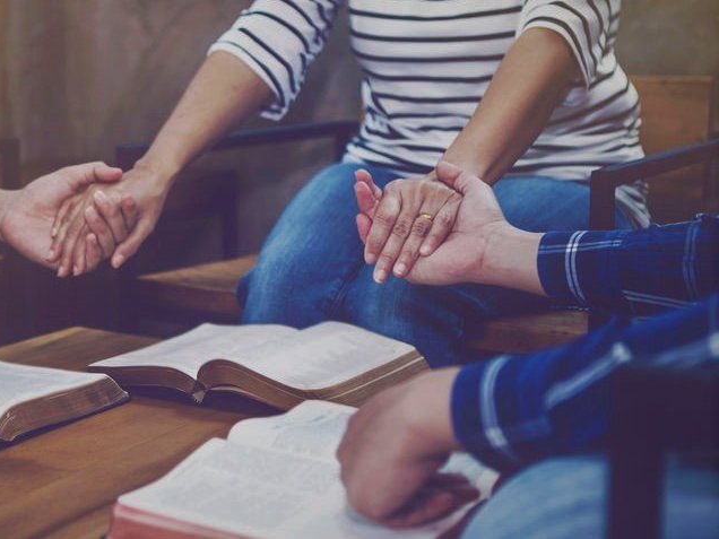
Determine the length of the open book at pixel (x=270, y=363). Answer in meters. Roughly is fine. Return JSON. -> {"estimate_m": 0.3}
